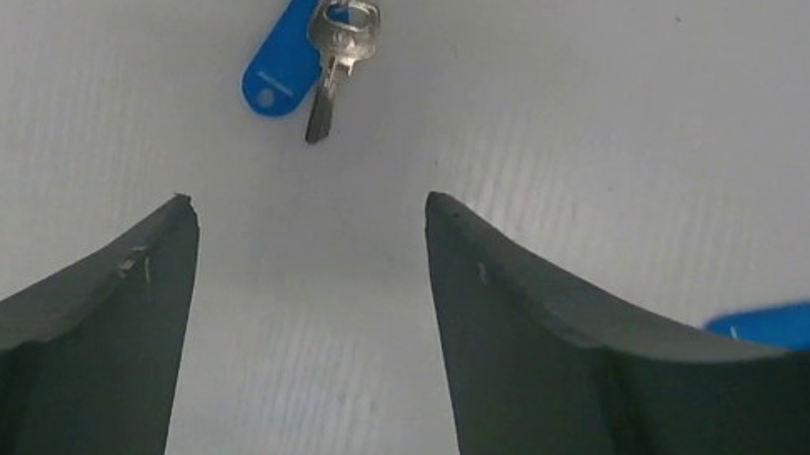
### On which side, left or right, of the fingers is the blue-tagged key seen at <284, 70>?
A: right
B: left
B

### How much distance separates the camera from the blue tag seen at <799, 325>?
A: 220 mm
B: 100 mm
A

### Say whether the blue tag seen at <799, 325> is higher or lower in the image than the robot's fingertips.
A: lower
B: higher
A

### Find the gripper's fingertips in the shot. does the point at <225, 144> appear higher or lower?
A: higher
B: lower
A

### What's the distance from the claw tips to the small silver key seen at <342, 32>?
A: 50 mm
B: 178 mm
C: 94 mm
C

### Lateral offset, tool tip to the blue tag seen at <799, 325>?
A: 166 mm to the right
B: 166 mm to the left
A

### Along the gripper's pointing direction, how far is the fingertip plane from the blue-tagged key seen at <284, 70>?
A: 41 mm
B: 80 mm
B

